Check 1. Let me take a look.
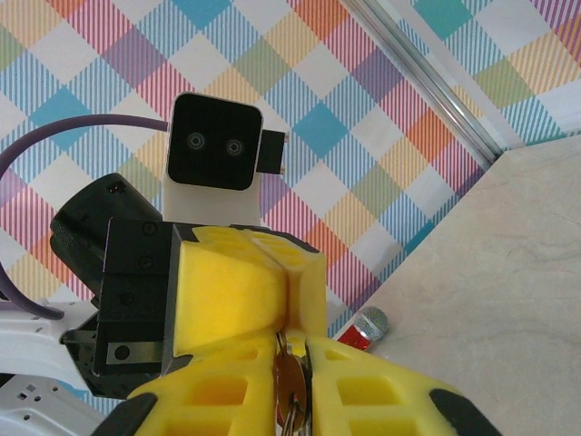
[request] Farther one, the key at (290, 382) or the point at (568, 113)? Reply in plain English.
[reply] It's the point at (568, 113).
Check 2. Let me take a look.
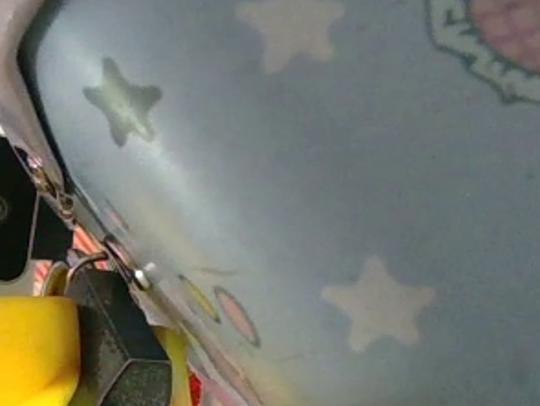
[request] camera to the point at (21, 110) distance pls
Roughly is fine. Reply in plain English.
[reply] About 94 millimeters from the camera.
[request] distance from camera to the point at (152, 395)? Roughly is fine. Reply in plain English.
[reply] About 107 millimeters from the camera.
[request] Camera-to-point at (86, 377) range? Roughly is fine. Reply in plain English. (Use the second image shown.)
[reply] It's roughly 110 millimeters from the lens.
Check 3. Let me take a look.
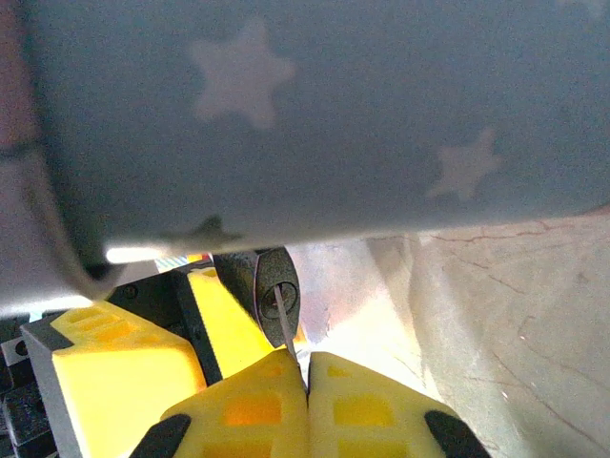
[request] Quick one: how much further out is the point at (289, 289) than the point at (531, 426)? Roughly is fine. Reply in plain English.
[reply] 61 millimeters more distance.
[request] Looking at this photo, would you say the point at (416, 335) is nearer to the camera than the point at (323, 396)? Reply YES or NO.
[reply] NO
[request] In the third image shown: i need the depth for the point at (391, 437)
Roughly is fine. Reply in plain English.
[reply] Close to 58 millimeters.
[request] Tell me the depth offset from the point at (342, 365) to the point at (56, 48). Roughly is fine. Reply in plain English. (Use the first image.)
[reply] Around 587 millimeters, I think.
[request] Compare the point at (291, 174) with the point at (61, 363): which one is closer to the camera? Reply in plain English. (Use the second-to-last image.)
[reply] That's the point at (291, 174).
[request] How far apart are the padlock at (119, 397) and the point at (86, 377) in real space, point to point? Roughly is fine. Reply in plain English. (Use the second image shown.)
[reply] They're about 8 millimeters apart.
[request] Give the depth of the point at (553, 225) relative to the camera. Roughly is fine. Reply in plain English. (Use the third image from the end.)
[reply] The depth is 453 millimeters.
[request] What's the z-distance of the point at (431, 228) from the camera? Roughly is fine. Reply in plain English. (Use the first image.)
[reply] The depth is 780 millimeters.
